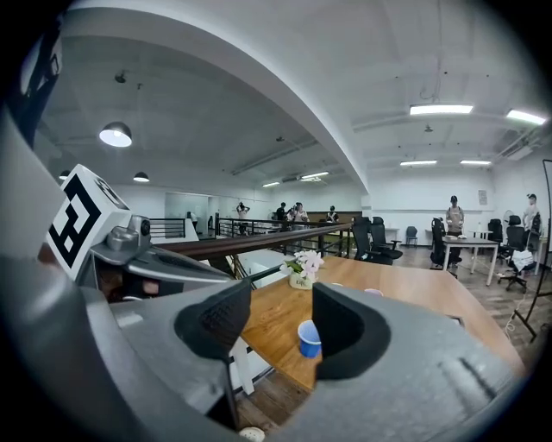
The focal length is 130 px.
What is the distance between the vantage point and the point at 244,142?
145.25 inches

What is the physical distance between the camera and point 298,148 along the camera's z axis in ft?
12.459

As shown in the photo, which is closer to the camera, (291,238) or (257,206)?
(291,238)

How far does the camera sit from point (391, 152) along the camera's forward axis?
3339mm

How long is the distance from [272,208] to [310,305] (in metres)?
5.883

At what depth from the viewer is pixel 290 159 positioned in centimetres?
474.6

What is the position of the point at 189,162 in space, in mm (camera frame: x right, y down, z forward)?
(-3774, -2316, 4584)

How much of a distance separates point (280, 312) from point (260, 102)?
3.276 meters

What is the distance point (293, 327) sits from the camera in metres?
0.329

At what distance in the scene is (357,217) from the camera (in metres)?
1.988

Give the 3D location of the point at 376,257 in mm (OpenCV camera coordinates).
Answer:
(1609, 659, 1824)

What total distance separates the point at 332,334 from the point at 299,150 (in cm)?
468.1

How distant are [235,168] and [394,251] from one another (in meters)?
6.510

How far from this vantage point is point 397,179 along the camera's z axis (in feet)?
13.121

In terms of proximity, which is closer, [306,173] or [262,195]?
[306,173]

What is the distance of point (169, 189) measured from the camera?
13.570 feet

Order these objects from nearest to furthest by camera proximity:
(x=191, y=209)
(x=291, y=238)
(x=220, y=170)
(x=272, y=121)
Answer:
1. (x=291, y=238)
2. (x=272, y=121)
3. (x=191, y=209)
4. (x=220, y=170)
